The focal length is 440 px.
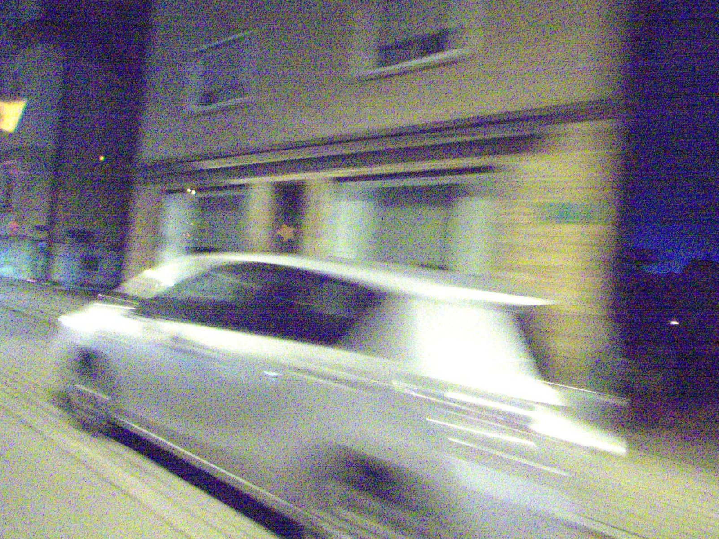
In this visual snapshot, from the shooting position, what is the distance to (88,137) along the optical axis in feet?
48.4

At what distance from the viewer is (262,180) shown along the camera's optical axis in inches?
319

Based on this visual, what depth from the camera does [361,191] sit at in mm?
7444

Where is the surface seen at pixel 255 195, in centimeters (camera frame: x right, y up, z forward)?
(-192, 130, 813)

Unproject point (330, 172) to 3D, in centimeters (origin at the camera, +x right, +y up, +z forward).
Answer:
(-47, 153, 730)

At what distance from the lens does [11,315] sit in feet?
26.4

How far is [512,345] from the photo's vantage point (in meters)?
1.97

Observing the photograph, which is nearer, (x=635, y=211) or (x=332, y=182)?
(x=332, y=182)

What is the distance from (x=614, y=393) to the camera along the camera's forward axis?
8.98 m

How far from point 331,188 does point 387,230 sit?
1126mm

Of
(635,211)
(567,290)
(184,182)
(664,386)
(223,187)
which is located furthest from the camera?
(635,211)

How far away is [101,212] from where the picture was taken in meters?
15.2

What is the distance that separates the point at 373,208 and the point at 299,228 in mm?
1877

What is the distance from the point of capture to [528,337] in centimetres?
216

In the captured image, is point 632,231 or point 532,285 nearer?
point 532,285

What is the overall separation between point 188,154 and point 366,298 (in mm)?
8302

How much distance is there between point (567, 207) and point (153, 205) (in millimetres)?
8437

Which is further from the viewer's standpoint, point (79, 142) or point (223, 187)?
point (79, 142)

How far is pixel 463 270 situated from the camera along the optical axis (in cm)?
641

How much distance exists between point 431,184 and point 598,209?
234cm

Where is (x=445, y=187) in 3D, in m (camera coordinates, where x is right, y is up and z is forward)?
(1.32, 1.20, 6.87)

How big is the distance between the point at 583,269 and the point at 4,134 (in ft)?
59.1

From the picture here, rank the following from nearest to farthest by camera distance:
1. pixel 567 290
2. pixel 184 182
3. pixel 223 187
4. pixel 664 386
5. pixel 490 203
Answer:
pixel 567 290, pixel 490 203, pixel 223 187, pixel 184 182, pixel 664 386
